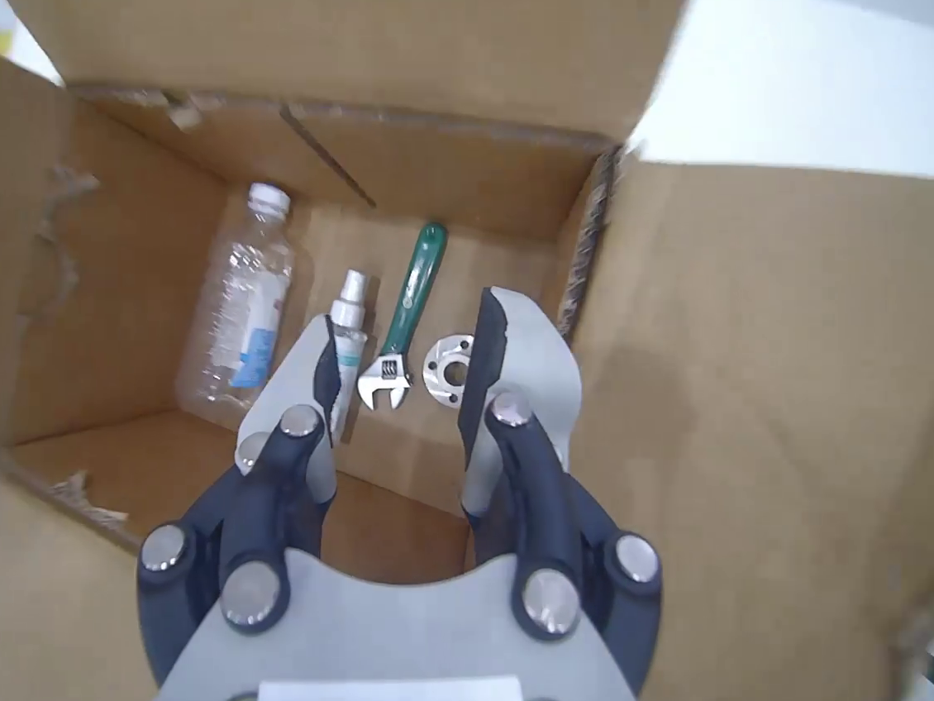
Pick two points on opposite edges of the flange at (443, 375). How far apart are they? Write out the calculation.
Physical span ~ 5.2 cm
Endpoints: (438, 401), (452, 334)
Apparent span = sqrt((452 - 438)**2 + (401 - 334)**2) = 68 px
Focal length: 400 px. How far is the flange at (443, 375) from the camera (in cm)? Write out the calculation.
Depth = focal length * physical span / apparent span = 400 * 5.2 / 68 = 30.6 cm
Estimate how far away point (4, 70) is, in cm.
19.5
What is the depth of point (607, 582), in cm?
6.5
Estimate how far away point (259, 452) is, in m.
0.08
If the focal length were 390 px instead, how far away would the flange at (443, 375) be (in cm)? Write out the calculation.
Depth = focal length * physical span / apparent span = 390 * 5.2 / 68 = 29.8 cm
